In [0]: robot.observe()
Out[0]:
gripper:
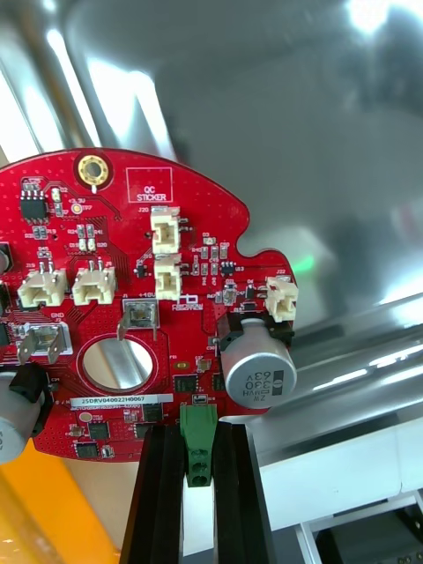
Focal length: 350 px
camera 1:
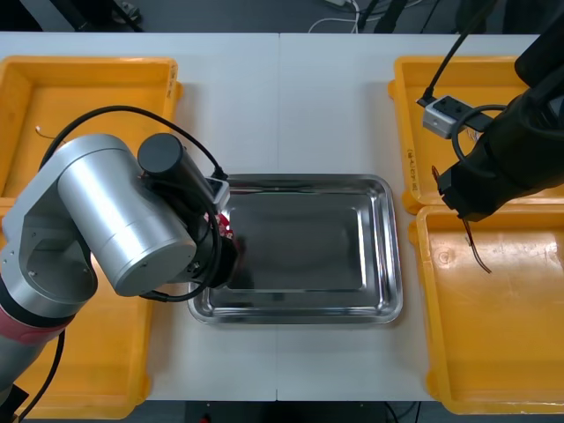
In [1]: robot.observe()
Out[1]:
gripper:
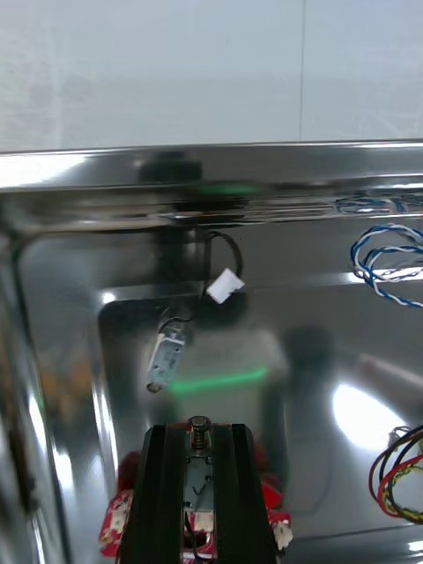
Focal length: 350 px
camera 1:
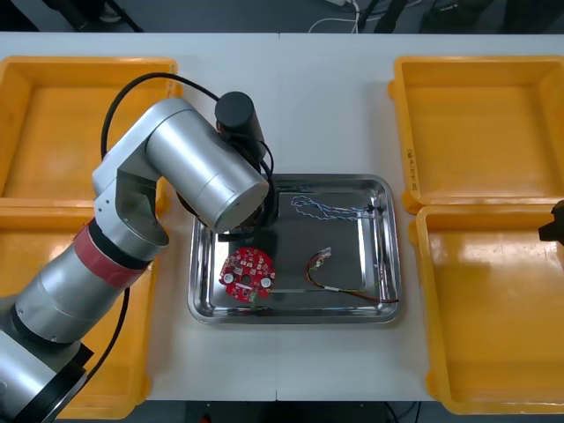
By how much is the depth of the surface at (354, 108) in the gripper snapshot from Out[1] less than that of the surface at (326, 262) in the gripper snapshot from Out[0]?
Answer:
4.2 centimeters
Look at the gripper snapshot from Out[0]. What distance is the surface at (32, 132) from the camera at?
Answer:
around 14.8 centimeters
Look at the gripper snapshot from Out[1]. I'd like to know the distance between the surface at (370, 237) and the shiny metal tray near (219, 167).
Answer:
around 8.2 centimeters
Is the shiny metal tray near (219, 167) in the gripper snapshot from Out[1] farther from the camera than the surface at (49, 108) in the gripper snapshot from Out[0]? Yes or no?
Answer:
no
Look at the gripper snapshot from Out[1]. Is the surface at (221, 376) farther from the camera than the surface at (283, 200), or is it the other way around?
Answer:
the surface at (221, 376)
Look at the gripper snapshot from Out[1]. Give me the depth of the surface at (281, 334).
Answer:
around 15.9 centimeters
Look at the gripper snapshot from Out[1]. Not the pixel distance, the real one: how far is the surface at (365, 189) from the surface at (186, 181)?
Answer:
around 7.2 centimeters
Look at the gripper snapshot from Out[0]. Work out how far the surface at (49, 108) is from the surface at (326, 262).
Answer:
around 14.9 centimeters
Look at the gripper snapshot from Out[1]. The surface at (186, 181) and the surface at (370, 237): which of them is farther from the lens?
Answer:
the surface at (370, 237)
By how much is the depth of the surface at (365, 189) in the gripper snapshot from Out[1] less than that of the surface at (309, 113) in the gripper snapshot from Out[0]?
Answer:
2.2 centimeters
